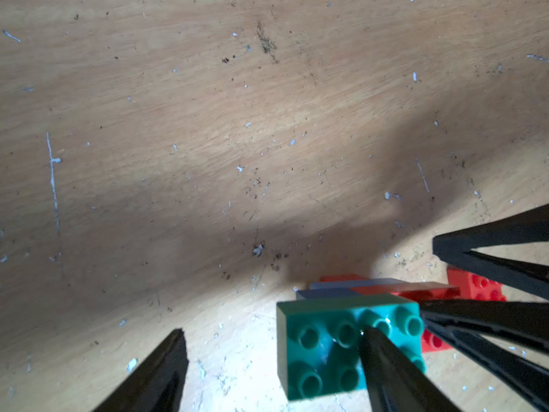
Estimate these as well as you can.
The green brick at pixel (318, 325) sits 2 cm from the gripper's fingertips.
